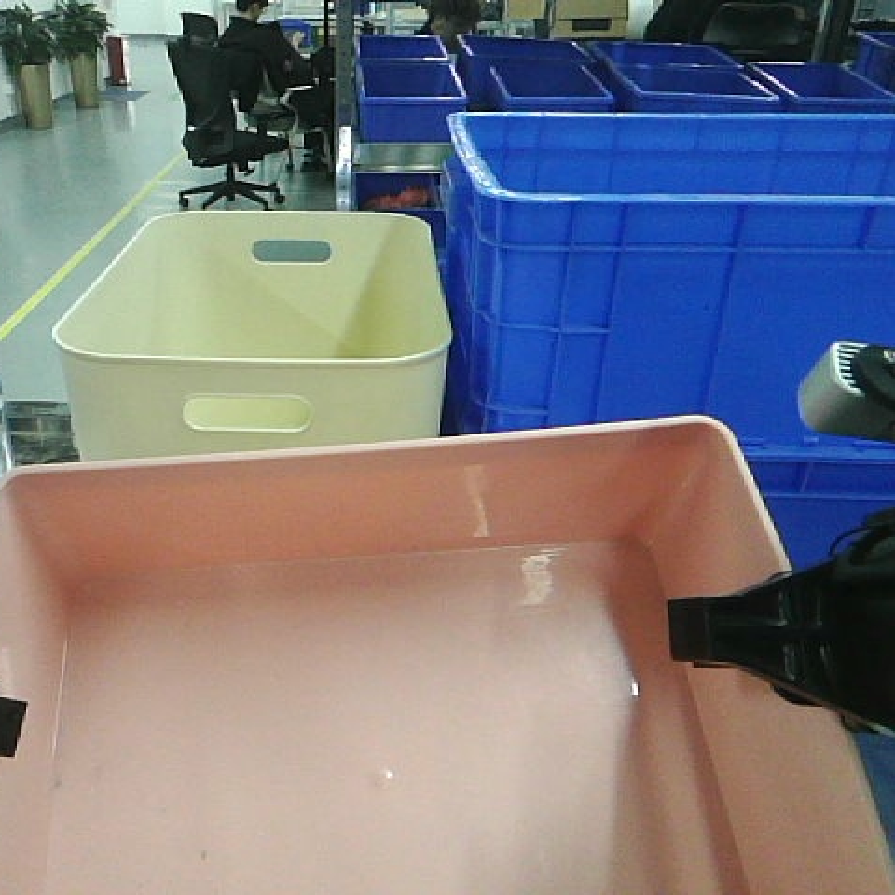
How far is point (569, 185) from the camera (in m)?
0.81
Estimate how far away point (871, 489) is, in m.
0.59
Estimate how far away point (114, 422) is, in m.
0.56
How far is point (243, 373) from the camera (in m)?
0.54
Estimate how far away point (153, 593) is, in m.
0.47
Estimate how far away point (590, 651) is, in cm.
44.6
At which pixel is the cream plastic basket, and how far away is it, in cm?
(176, 332), 87.9 cm
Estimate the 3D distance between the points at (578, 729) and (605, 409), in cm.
21.8
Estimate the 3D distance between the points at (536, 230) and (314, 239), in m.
0.37
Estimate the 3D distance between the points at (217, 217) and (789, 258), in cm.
51.0
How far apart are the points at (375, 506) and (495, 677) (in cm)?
10.0
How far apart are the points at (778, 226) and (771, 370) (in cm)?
8.8
